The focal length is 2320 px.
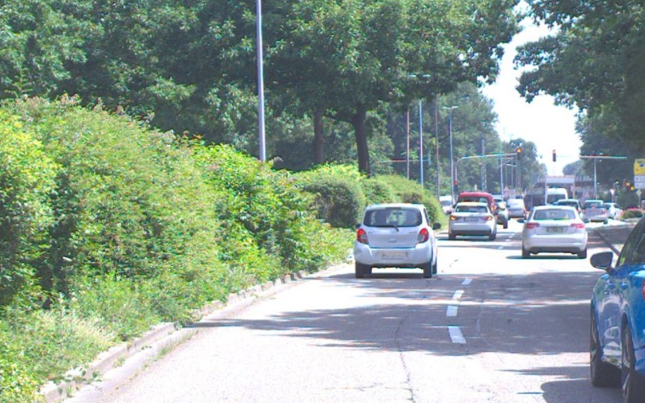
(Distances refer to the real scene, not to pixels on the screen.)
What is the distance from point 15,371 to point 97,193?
9.19 meters

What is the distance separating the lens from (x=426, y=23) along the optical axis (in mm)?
75455

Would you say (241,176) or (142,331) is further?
(241,176)

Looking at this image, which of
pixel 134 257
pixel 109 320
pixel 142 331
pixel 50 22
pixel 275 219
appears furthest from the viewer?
pixel 50 22

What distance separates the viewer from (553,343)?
25234 millimetres

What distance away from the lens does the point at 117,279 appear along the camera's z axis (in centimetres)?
2816

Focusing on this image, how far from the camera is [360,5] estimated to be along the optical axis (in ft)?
241

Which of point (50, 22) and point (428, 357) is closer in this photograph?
point (428, 357)

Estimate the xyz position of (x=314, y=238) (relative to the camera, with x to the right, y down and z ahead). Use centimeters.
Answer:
(-16, 71, 4449)

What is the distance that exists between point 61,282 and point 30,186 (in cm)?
217

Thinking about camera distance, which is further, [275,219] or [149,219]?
[275,219]

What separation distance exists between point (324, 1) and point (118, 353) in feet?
175

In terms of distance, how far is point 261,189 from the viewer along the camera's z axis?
44316 millimetres

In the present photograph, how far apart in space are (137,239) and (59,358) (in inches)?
384

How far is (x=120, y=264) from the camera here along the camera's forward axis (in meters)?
28.1

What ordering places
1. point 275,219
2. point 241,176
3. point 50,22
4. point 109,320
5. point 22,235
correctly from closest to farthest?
1. point 22,235
2. point 109,320
3. point 241,176
4. point 275,219
5. point 50,22

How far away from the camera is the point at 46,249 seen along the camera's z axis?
2083 centimetres

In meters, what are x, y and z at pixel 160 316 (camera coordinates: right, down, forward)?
(-1.83, 1.29, 26.21)

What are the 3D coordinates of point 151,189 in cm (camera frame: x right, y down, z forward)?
(-215, -15, 2920)

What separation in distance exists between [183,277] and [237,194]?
8.88 metres

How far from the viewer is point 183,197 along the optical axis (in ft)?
97.2

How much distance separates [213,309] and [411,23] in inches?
1844

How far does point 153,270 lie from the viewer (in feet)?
93.9
